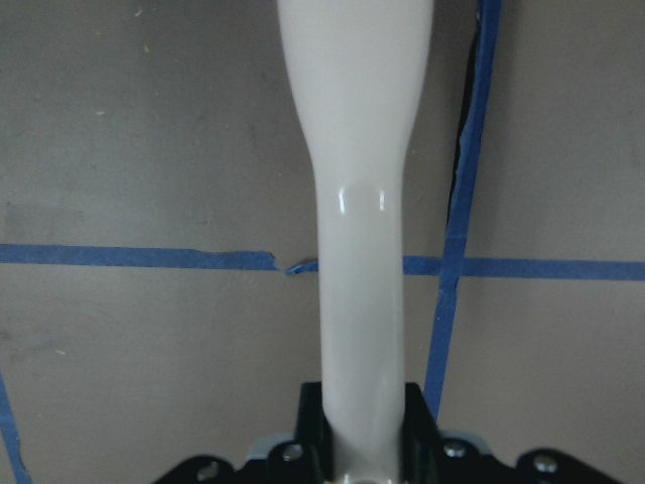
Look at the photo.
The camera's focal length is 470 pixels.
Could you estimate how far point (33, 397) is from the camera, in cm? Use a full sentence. Measured from the camera, point (33, 397) is 26 centimeters away.
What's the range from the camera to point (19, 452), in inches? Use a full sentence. Measured from the camera, point (19, 452) is 11 inches away.
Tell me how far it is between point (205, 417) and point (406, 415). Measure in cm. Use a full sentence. Point (205, 417) and point (406, 415) are 16 centimeters apart.
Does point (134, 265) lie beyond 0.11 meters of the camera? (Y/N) Y.
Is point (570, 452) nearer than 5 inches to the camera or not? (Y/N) N.
